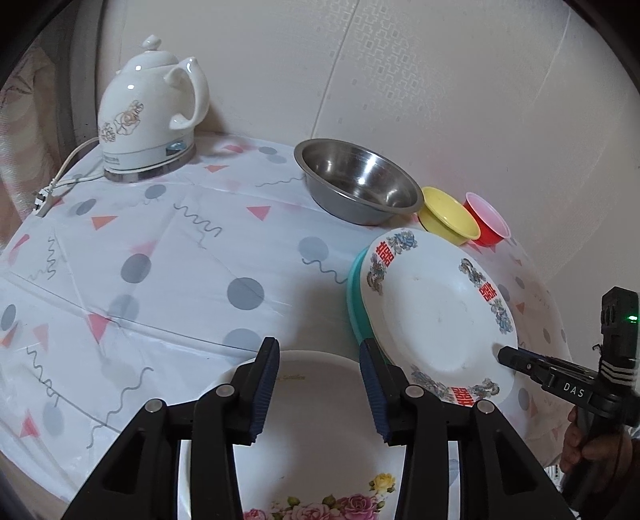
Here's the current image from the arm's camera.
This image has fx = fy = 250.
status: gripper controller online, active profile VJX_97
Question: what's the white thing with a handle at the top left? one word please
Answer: kettle

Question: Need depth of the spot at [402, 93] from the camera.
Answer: ~30.7cm

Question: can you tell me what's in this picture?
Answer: a gripper reaches over a table with a patterned cloth, holding a white kettle, a metal bowl, small colourful bowls and some decorated dishes, while a hand holds a black device on the right.

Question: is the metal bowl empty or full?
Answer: the metal bowl is empty.

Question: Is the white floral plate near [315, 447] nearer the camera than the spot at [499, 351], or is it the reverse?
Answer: the white floral plate near [315, 447]

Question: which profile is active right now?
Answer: the active profile is VJX_97.

